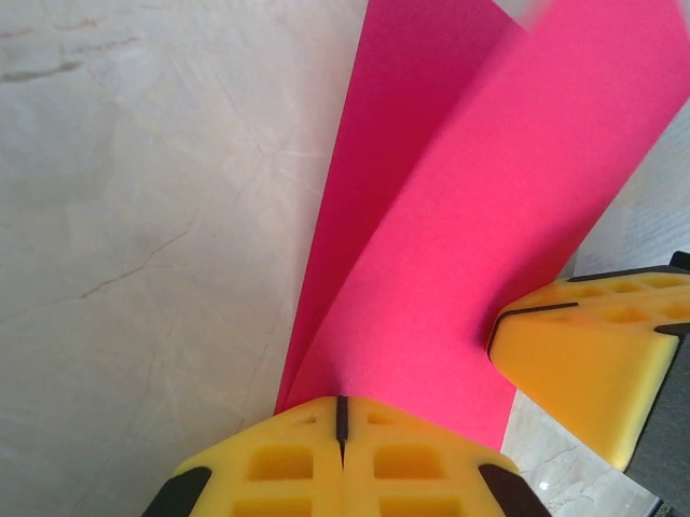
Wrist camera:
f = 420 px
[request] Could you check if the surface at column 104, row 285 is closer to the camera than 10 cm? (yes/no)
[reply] Yes.
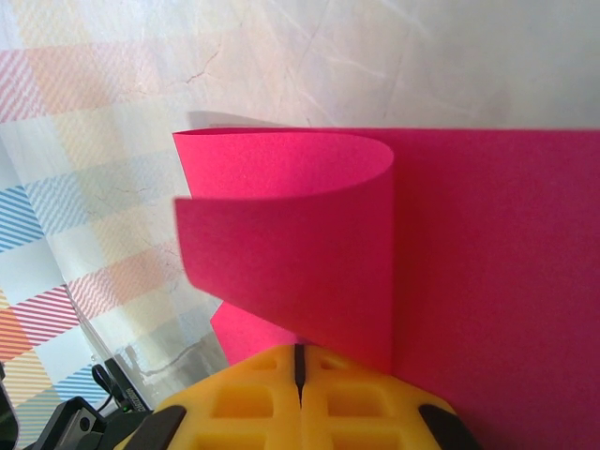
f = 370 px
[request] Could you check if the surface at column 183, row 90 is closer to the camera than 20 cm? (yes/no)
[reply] Yes.
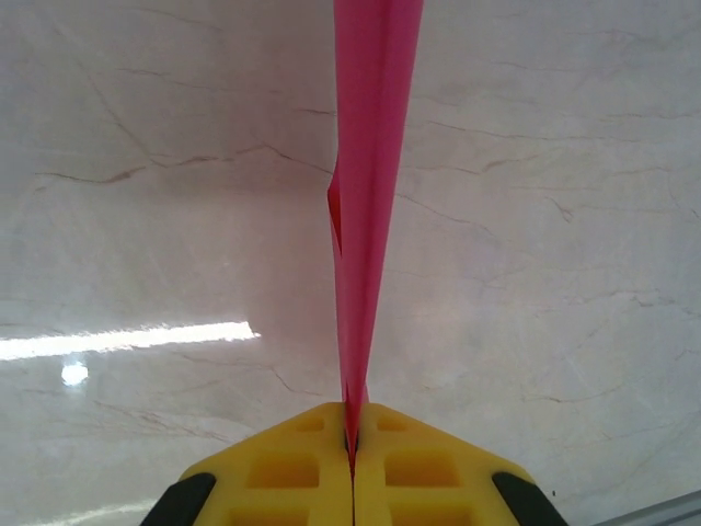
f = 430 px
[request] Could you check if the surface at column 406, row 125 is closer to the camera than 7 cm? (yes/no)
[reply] No.
